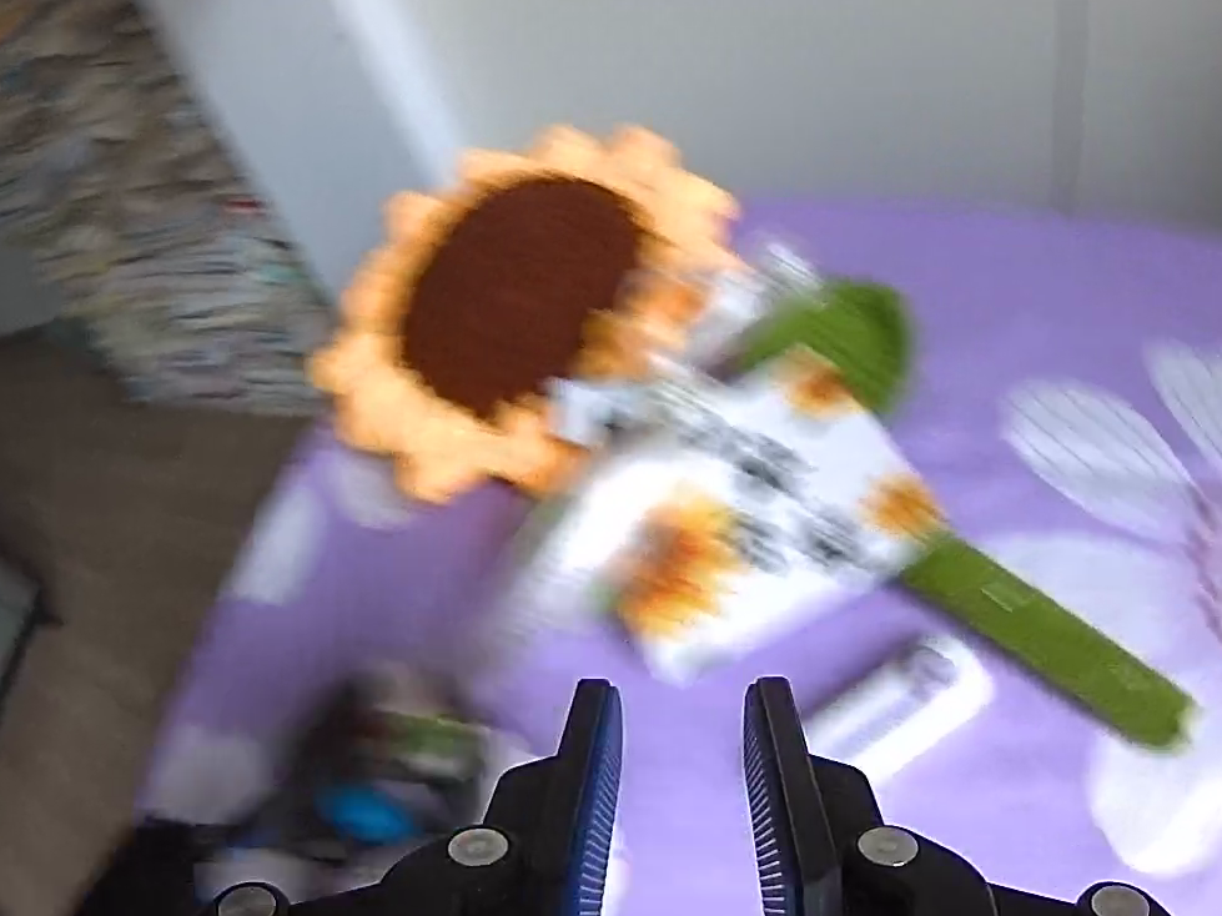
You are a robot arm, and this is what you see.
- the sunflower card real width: 10.7 cm.
